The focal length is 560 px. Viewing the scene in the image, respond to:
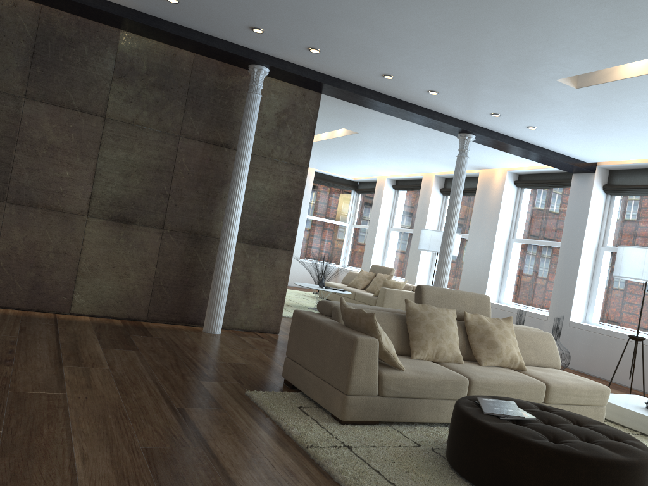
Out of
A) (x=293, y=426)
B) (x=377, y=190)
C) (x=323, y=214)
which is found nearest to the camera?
(x=293, y=426)

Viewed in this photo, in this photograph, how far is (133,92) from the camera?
5.72 metres

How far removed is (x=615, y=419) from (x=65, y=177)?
5.59 m

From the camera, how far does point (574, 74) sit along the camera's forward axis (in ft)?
16.2

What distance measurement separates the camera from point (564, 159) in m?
7.96

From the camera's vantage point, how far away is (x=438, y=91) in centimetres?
610

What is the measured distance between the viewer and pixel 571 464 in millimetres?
2648

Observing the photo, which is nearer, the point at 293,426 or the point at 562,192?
the point at 293,426

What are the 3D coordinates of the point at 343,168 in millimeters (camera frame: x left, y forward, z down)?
(-464, 13050, -1729)

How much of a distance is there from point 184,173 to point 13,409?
3.50 metres

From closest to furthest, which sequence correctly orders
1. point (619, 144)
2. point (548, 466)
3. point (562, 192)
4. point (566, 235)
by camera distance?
1. point (548, 466)
2. point (619, 144)
3. point (566, 235)
4. point (562, 192)

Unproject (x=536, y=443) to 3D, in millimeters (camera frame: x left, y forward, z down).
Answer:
(-1030, 2722, 971)

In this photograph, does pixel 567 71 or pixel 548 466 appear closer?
pixel 548 466

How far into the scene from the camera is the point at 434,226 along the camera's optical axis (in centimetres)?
1179

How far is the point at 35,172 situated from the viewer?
5378mm

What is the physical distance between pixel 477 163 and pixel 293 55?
16.2 ft

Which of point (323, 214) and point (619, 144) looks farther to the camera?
point (323, 214)

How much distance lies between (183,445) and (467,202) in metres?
9.31

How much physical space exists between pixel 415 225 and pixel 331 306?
797cm

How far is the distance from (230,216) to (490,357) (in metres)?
3.00

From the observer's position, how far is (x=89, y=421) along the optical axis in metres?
2.93

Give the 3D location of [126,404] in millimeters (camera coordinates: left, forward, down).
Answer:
(1156, 3281, 945)

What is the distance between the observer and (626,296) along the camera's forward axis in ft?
25.9
